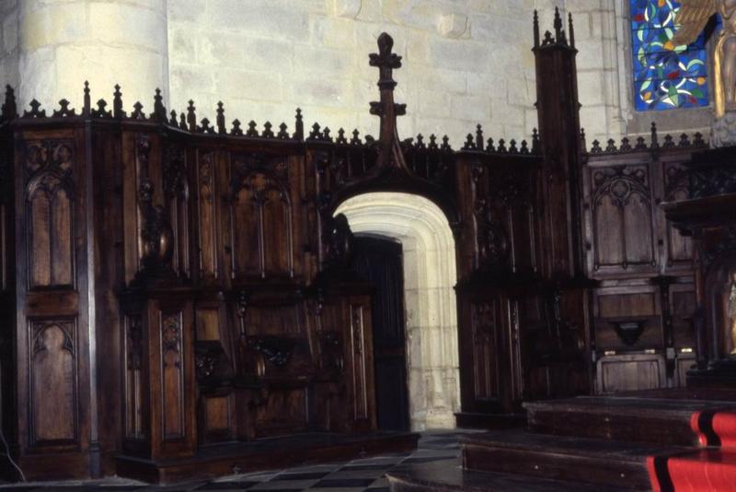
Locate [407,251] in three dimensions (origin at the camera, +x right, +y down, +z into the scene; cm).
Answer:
(39, 5, 1104)

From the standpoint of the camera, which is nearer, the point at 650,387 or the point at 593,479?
the point at 593,479

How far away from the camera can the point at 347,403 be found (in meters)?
8.96

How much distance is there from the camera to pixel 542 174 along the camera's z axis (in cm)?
1131

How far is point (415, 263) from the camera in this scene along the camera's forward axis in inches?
431

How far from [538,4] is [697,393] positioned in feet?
22.6

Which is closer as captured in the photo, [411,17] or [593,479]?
[593,479]

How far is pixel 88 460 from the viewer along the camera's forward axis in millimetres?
8320

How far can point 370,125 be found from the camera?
1046cm

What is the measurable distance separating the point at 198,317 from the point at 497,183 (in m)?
3.48

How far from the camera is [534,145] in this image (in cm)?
1139

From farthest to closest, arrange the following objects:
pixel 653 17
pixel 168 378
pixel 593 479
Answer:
pixel 653 17, pixel 168 378, pixel 593 479

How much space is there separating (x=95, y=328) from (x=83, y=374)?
36 centimetres

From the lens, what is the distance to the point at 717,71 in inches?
300

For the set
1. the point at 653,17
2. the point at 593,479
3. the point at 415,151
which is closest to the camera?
the point at 593,479

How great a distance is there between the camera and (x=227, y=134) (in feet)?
30.2

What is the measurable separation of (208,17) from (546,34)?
148 inches

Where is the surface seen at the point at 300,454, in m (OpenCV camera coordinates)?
(-0.51, 1.57, 8.39)

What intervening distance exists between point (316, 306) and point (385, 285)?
1609mm

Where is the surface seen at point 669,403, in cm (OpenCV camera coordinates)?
(153, 80, 566)

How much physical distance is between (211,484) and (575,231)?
5186mm

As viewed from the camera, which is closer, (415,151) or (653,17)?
(415,151)

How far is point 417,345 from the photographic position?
10.9m
